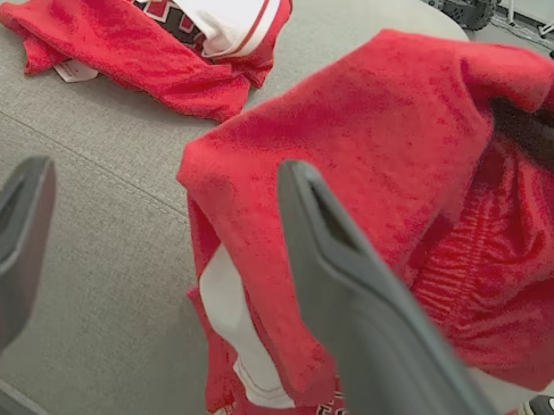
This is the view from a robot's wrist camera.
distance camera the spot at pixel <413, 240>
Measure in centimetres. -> approximately 18.4 cm
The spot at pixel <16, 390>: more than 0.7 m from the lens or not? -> no
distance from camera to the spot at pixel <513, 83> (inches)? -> approximately 7.4 in
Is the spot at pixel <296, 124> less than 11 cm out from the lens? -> no
